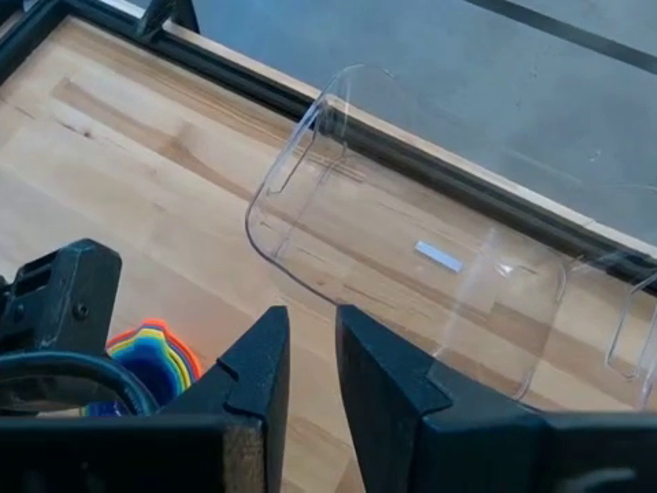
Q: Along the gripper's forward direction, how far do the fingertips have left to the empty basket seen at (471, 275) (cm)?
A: It's 25.1 cm.
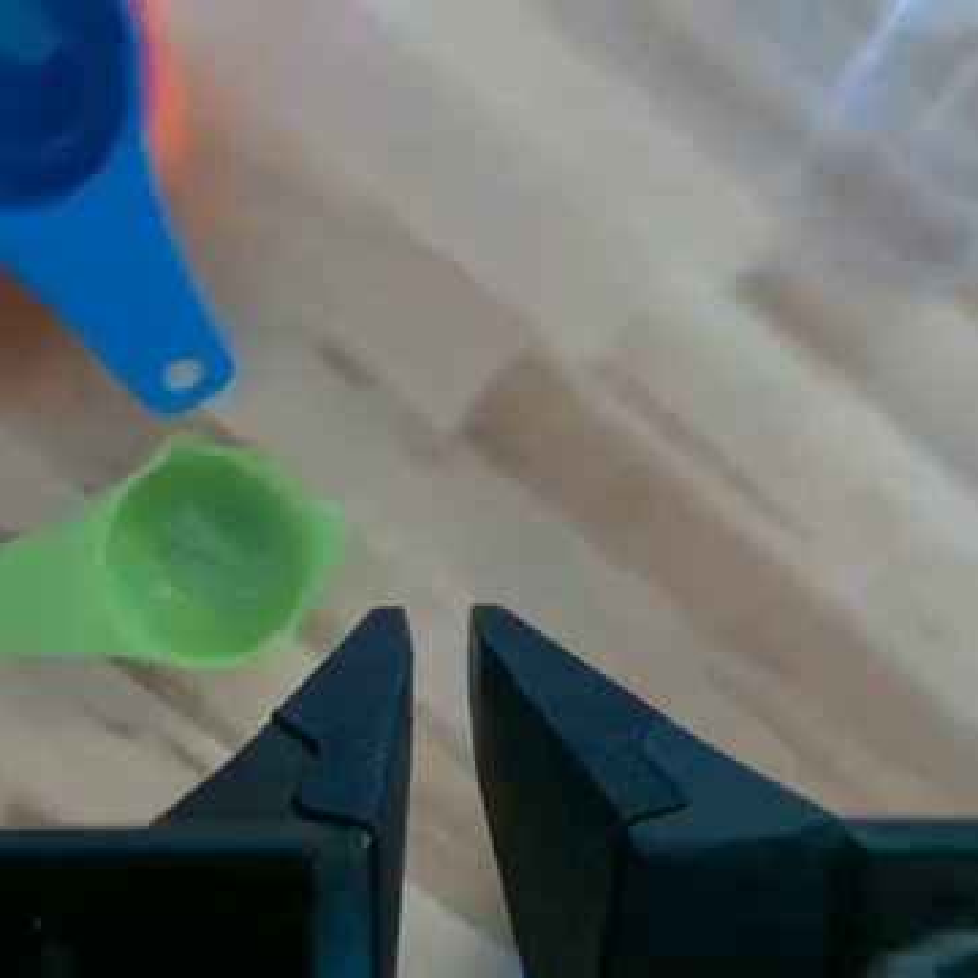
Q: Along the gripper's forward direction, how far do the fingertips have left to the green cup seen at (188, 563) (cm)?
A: It's 16.4 cm.
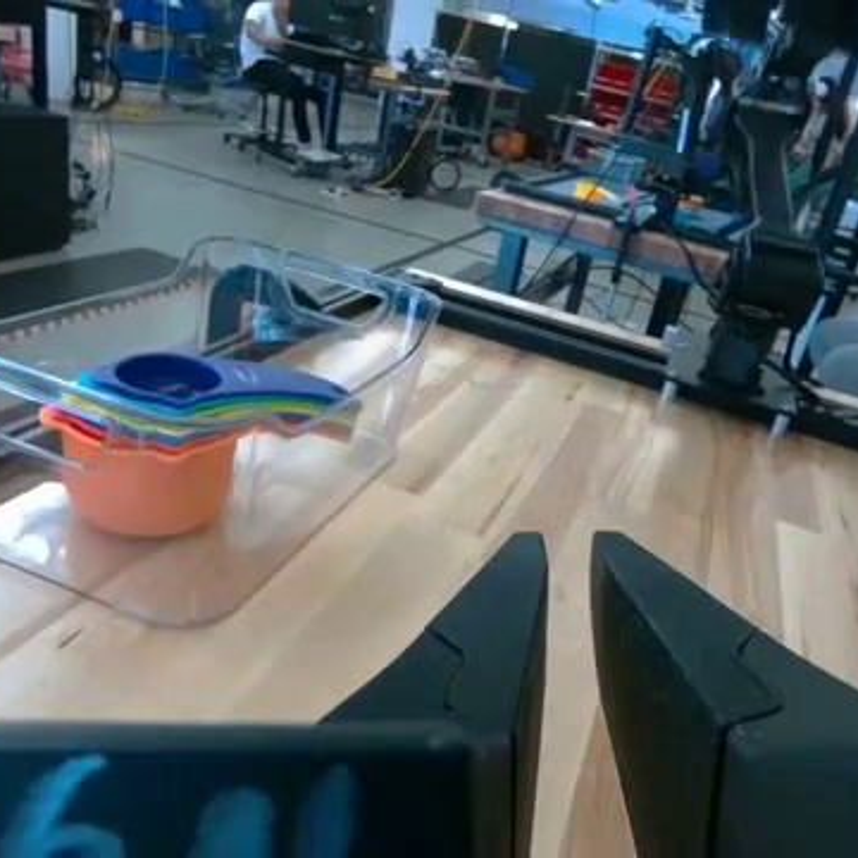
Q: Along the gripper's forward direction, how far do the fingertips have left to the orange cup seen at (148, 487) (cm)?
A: It's 23.3 cm.
